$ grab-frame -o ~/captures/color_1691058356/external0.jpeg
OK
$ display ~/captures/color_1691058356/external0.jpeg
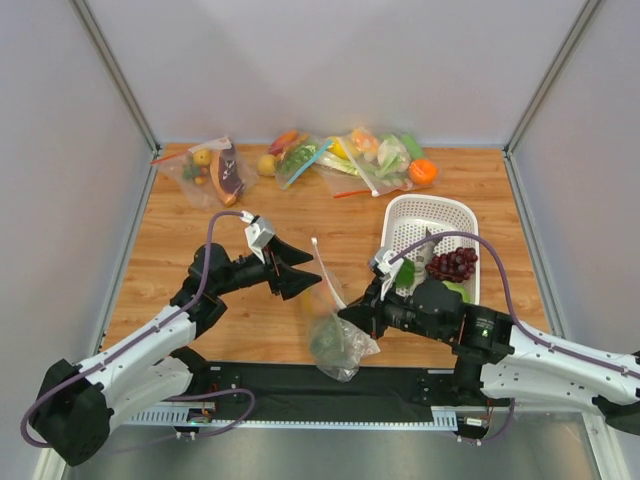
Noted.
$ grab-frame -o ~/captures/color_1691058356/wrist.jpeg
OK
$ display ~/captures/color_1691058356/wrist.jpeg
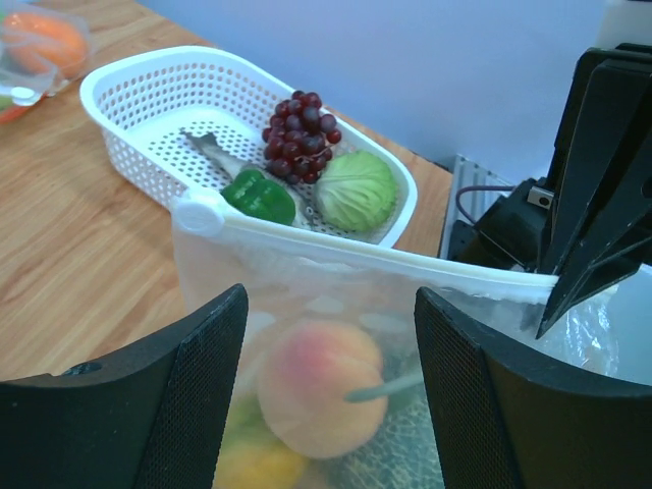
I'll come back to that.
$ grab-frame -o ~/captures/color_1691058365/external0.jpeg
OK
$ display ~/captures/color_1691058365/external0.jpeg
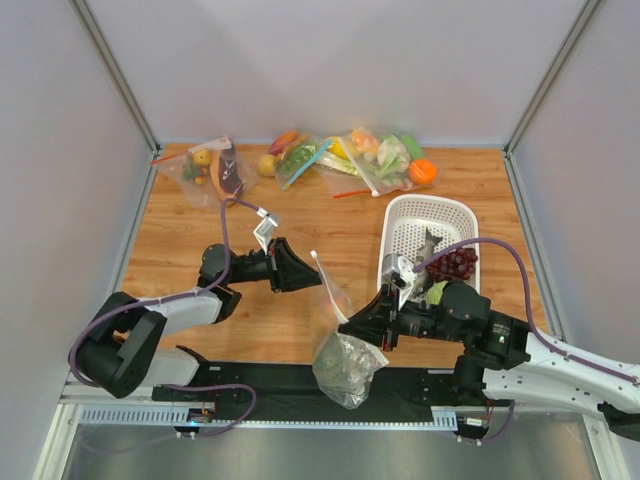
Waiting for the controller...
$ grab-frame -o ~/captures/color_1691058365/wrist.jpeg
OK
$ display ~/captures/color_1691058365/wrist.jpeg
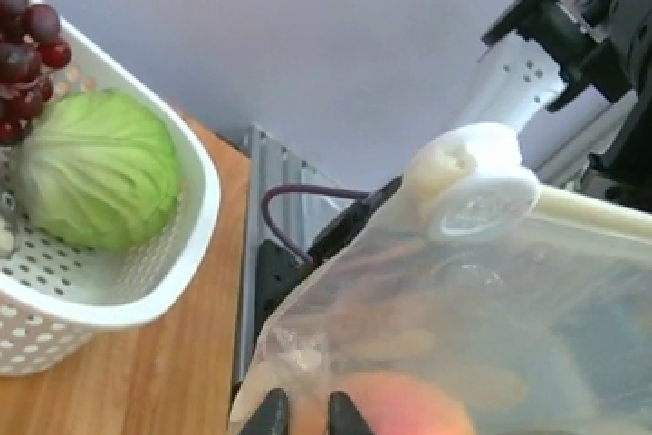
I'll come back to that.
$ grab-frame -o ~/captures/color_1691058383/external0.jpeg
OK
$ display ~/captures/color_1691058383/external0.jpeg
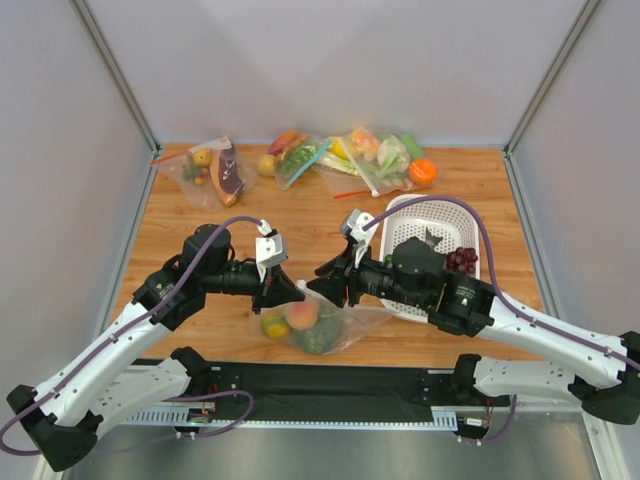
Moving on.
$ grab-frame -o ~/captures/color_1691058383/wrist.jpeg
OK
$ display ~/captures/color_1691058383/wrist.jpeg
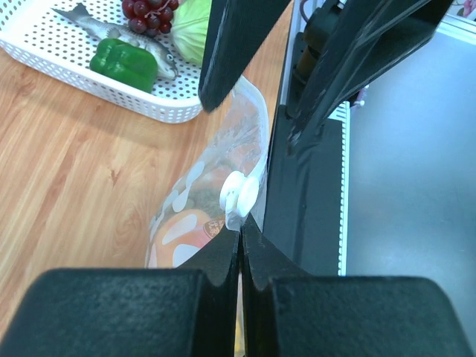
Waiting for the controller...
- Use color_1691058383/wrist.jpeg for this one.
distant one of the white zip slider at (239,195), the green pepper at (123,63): green pepper
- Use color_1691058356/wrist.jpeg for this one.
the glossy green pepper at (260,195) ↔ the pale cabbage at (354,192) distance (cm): 12.3
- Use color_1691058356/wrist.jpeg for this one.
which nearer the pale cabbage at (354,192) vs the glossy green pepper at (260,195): glossy green pepper
